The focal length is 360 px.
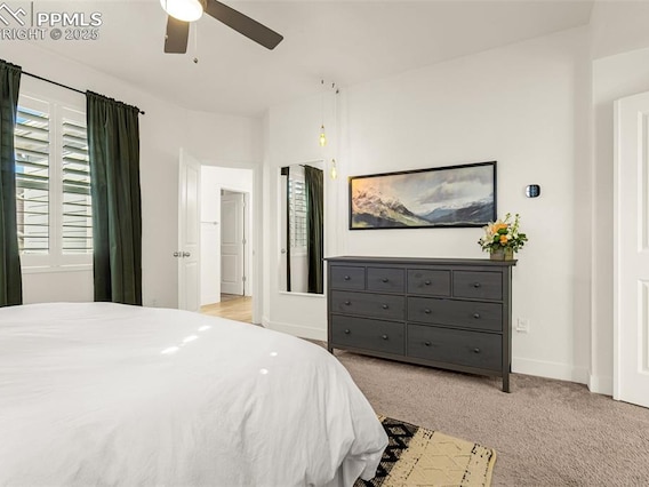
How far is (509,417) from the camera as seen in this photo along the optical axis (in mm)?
2258

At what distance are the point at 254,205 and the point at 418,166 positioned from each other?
88.6 inches

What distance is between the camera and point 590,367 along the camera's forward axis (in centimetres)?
275

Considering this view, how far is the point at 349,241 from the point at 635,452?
105 inches

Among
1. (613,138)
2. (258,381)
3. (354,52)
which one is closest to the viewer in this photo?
(258,381)

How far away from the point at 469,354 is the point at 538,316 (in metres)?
0.73

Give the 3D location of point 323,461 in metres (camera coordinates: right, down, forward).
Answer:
(0.00, 0.70, 1.16)

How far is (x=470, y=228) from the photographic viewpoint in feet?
10.6

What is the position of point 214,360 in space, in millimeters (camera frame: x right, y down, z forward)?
(-357, 379, 1169)

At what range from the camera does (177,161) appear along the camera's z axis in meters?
4.34

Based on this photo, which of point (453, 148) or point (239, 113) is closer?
point (453, 148)

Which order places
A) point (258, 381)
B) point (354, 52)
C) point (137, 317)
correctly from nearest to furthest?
point (258, 381) → point (137, 317) → point (354, 52)

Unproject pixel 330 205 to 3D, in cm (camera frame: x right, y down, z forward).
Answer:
(7, -42, 400)

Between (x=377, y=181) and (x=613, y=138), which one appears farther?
(x=377, y=181)

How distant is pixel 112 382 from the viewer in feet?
3.19

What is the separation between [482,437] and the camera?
2031mm

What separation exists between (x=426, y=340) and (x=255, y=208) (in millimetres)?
2817

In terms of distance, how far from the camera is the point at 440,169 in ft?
11.0

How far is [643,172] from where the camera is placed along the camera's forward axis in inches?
96.2

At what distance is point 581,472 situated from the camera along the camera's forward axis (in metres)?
1.73

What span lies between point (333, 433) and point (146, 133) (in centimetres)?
389

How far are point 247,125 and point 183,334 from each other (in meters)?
3.88

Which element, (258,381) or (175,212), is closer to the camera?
(258,381)
